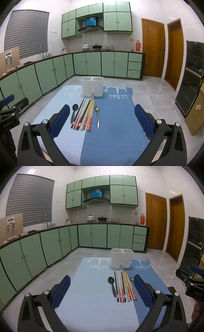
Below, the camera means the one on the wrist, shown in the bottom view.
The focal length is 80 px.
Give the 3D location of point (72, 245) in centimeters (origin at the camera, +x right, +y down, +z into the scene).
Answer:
(-84.4, -20.7, 213.0)

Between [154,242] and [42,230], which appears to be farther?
[154,242]

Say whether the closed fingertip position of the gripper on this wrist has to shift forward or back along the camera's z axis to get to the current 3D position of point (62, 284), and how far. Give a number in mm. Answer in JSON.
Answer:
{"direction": "back", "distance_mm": 47}

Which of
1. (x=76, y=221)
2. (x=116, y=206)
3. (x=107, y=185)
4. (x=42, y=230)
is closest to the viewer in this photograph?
(x=42, y=230)

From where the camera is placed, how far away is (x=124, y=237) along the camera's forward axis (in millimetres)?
2059

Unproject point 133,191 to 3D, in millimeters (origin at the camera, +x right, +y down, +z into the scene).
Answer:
(870, -1719, 1548)

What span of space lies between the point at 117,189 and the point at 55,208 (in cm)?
188.5

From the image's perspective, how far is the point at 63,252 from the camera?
1.724 metres

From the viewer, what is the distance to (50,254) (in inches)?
52.81

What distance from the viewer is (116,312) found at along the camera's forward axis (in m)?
0.241

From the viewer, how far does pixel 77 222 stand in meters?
2.756

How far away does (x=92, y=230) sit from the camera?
2.196 metres

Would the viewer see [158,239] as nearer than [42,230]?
No

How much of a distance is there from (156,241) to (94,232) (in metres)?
2.210

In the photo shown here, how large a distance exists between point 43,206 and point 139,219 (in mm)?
2893

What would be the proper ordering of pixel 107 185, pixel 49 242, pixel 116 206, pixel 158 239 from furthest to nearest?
pixel 158 239 > pixel 116 206 > pixel 107 185 > pixel 49 242

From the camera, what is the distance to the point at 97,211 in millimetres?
2441

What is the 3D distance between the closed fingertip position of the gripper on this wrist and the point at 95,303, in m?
0.242

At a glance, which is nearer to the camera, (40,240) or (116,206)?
(40,240)

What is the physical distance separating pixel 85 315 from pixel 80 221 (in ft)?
9.747

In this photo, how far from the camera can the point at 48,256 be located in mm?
1302

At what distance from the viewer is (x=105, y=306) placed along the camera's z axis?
273mm

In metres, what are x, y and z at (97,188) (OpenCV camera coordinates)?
(-0.128, -2.041, 1.857)

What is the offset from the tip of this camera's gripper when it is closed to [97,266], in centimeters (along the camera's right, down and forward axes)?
(-3.2, 6.4, 43.1)

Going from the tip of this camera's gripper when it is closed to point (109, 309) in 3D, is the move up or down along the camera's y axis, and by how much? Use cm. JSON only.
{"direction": "down", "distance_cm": 19.5}

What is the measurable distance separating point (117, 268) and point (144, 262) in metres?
0.275

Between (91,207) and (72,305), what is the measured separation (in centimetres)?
285.5
